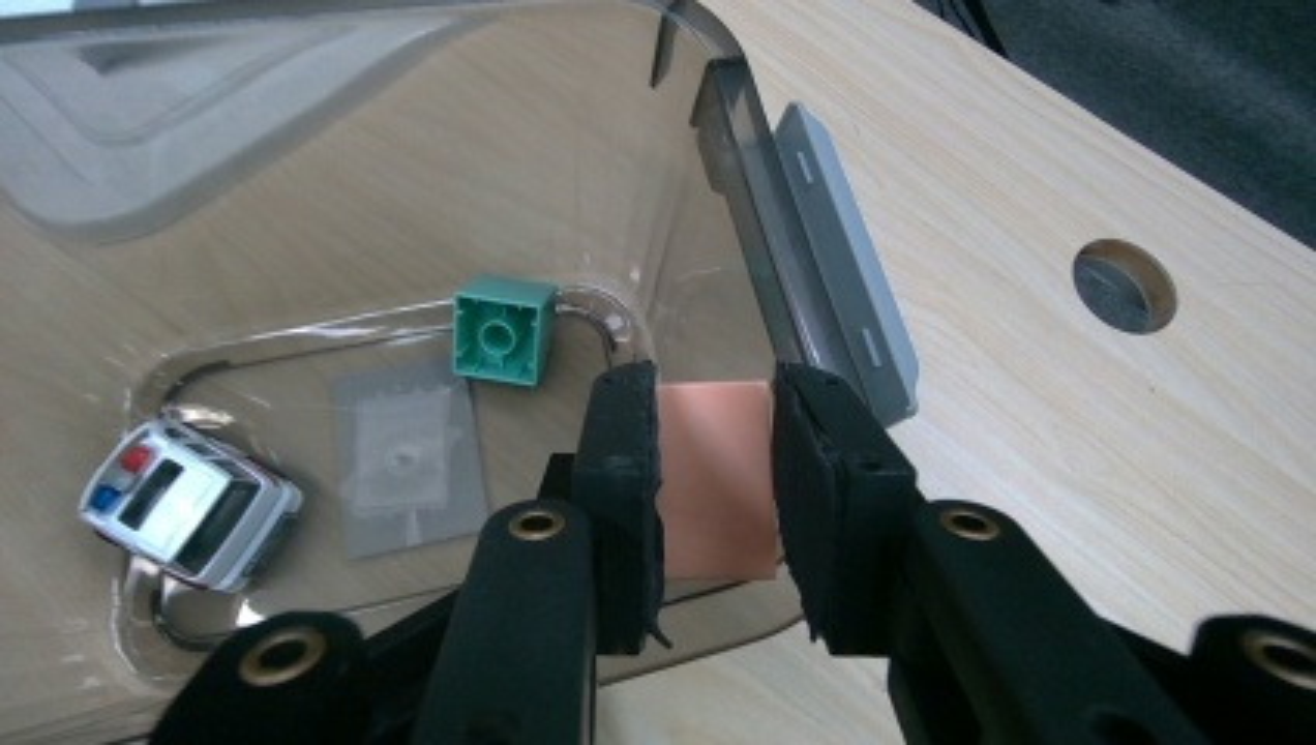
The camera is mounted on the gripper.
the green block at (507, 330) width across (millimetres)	35
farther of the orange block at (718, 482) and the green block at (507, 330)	green block
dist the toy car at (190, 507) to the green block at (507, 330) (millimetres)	114
